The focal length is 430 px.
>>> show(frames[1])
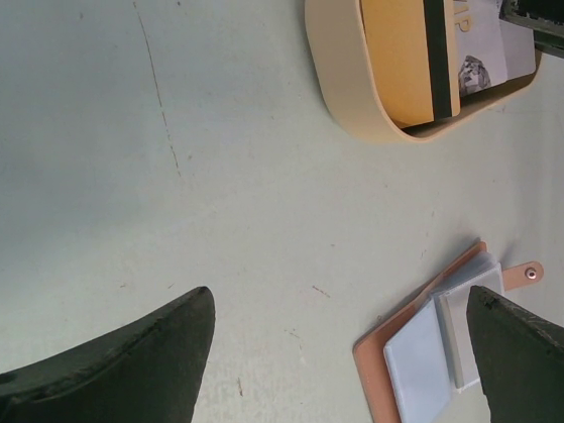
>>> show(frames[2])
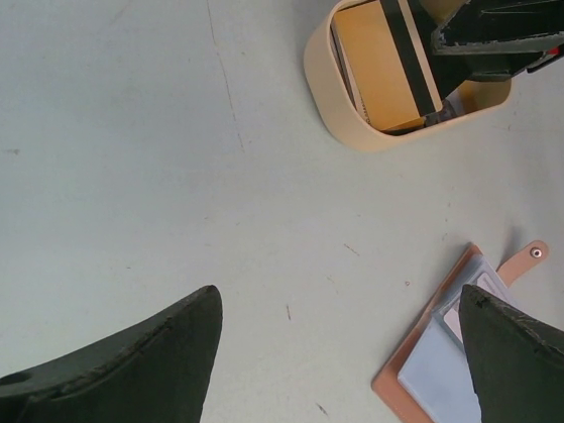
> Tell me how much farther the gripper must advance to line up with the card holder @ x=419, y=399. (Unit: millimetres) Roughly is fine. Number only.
34
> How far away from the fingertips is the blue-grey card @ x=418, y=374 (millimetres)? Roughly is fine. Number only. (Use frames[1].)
180
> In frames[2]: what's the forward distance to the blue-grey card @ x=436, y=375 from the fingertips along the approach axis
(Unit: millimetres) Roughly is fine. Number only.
52
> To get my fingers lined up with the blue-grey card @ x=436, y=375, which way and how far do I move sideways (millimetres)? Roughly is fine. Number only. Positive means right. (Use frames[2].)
72
